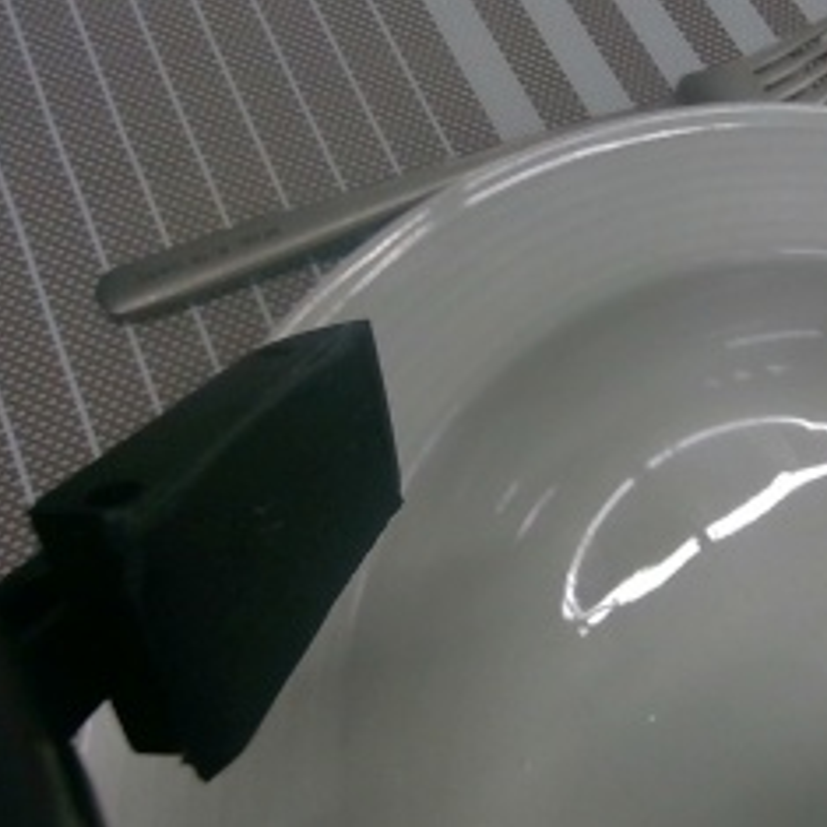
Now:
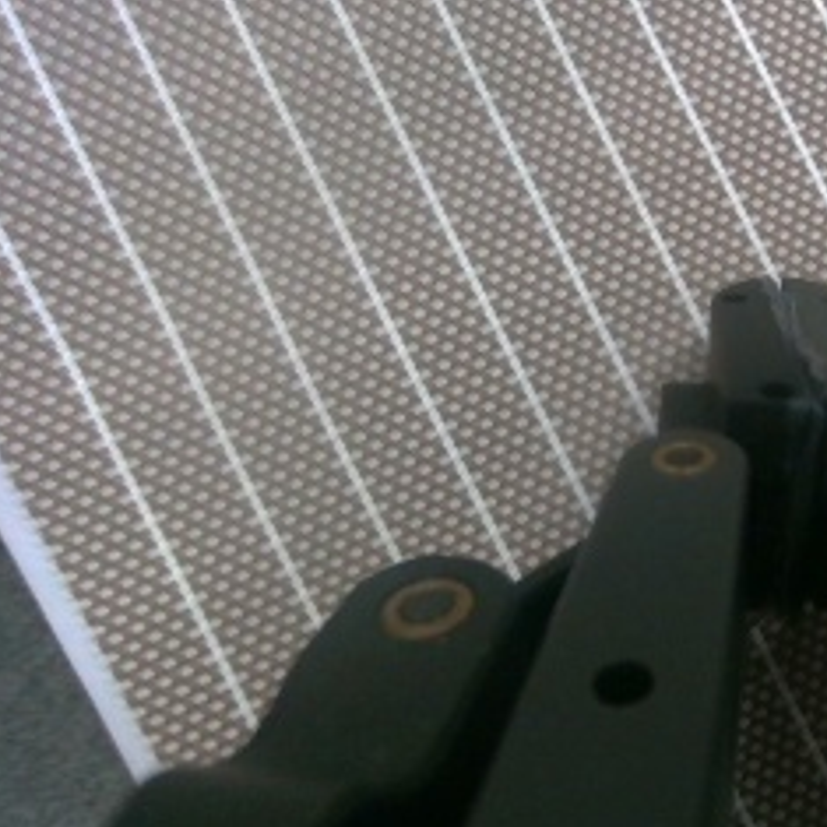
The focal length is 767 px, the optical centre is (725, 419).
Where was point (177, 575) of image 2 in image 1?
out of view
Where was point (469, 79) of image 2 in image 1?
[132, 166]
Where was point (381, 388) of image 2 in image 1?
[28, 338]
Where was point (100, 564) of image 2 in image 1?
out of view
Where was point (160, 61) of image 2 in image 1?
out of view
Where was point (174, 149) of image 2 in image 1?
out of view
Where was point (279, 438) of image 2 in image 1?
out of view
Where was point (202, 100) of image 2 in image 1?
out of view
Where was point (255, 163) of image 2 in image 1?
out of view
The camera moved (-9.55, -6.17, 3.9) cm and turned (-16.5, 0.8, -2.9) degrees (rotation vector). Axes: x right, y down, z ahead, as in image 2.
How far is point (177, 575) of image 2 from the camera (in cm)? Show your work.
Match in image 1: out of view, so can't triangulate
Depth ~ 9.5 cm
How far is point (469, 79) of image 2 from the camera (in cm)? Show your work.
Match in image 1: (132, 166)
Lens distortion: small
With the camera's turn undone = (132, 166) rotated by (16.5, -0.8, 2.9) degrees = (37, -157)
Parallax in x = 37 - 469 = -432 px
Pixels from centre = 37 - 725 = -688 px
Depth = (focal length * move right - pixels from centre * move ahead) / parallax = (767 * (-9.55) - (-688) * 3.9) / (-432) = (-7324.85 - (-2683.2)) / (-432) = -4641.65 / (-432) = 10.7 cm
